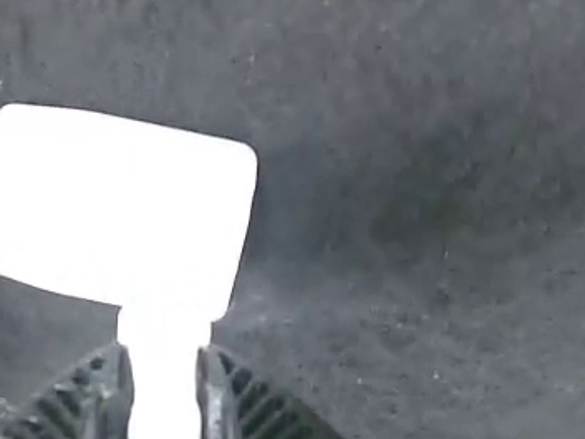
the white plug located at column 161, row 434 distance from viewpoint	113 mm
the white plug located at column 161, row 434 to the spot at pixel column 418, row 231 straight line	66 mm
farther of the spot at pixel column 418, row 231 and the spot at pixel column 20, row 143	the spot at pixel column 418, row 231
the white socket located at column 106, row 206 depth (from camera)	127 mm
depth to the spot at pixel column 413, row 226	150 mm
